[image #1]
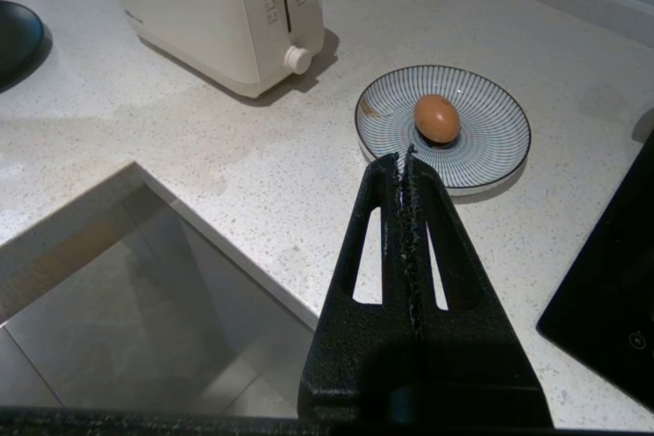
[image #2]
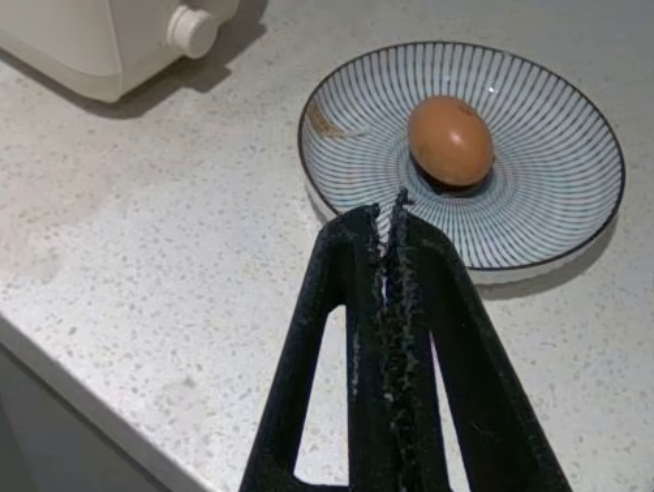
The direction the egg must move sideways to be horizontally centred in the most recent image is left.
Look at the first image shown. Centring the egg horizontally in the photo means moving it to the left.
